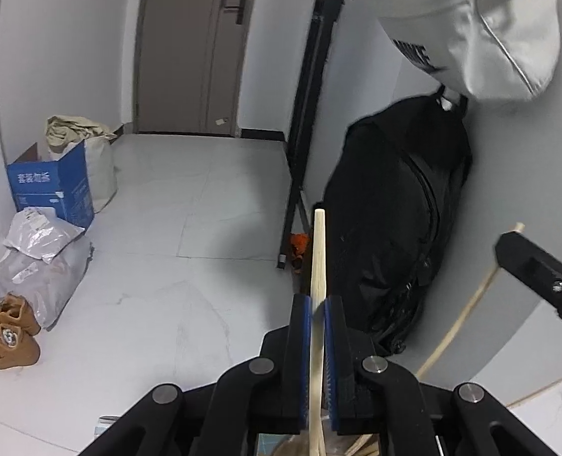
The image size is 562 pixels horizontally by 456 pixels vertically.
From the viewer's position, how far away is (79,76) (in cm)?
129.8

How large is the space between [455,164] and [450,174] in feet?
0.05

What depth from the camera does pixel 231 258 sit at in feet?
3.86

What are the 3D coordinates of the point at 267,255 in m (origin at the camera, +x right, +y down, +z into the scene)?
(-0.052, 0.110, 1.220)

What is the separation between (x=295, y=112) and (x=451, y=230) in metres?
1.82

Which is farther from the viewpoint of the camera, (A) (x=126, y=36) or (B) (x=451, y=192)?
(A) (x=126, y=36)

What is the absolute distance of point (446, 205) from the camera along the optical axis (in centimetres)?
34.8

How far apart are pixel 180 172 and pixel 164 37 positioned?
42.72 inches

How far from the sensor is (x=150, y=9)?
1.67m

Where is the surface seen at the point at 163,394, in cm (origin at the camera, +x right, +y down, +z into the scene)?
(-3.0, 4.1, 6.5)

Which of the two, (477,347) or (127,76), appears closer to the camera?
(477,347)

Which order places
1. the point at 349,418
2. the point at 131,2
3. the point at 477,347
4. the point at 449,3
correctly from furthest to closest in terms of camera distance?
the point at 131,2 → the point at 477,347 → the point at 449,3 → the point at 349,418

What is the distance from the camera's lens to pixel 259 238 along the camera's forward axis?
130.5cm

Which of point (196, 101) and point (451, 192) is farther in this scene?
point (196, 101)

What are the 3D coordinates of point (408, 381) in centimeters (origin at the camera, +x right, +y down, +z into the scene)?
(3.1, 3.9, 6.6)

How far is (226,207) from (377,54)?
997mm

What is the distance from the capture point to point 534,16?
171 mm

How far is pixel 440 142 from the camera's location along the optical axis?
34.6 centimetres

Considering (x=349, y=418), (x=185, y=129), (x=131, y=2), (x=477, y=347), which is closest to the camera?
(x=349, y=418)

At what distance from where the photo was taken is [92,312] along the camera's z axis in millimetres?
852

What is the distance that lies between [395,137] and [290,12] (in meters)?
2.01

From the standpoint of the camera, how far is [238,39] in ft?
6.24

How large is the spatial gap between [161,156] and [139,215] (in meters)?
0.70
